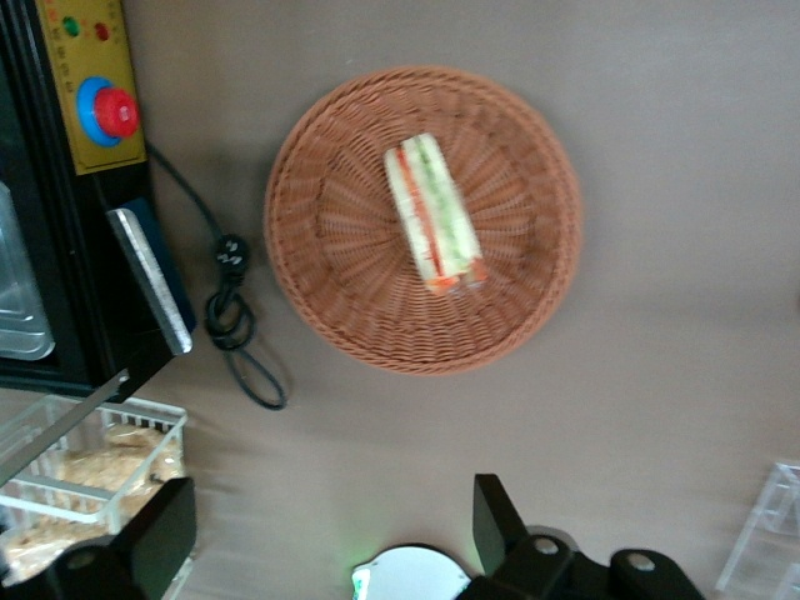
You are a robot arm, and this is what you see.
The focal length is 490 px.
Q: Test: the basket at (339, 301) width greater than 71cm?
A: Nope
